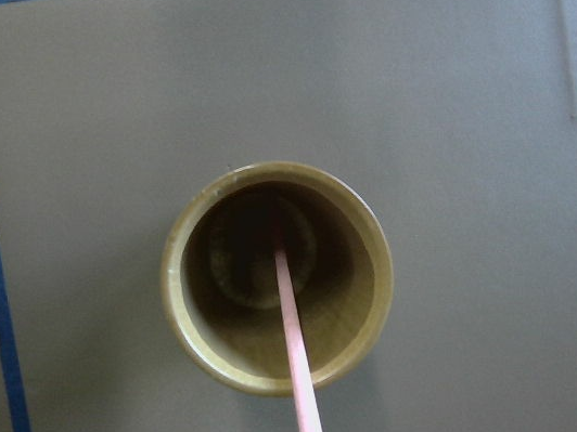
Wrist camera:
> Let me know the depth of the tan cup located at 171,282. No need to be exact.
17 cm
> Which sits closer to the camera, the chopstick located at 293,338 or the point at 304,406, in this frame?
the point at 304,406
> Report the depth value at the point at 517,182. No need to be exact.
32 cm
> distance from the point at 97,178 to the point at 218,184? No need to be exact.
15 cm
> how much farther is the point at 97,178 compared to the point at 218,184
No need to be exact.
12 cm
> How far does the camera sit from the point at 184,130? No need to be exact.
30 cm
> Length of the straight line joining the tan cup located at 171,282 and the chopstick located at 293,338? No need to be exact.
5 cm
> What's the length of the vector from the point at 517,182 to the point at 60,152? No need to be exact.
28 cm
